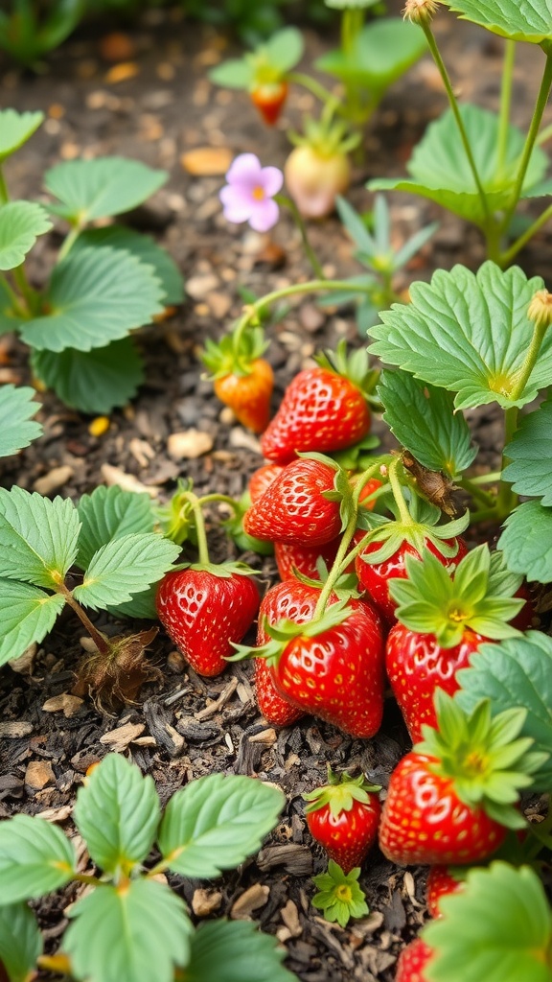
[INFO] true distance the purple flower at (251, 193) to the ripe red strawberry at (321, 409): 10 centimeters
[INFO] camera-to-purple flower at (251, 193) distance: 45 centimeters
[INFO] the strawberry calyx at (482, 756) or the ripe red strawberry at (321, 409) nearer camera: The strawberry calyx
